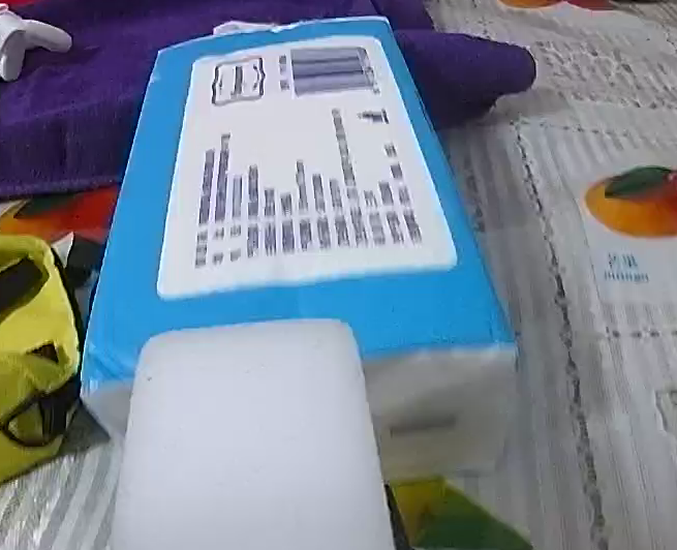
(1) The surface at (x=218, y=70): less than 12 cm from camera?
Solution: no
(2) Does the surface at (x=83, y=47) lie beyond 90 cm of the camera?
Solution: no
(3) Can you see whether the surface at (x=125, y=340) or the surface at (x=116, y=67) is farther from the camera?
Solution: the surface at (x=116, y=67)
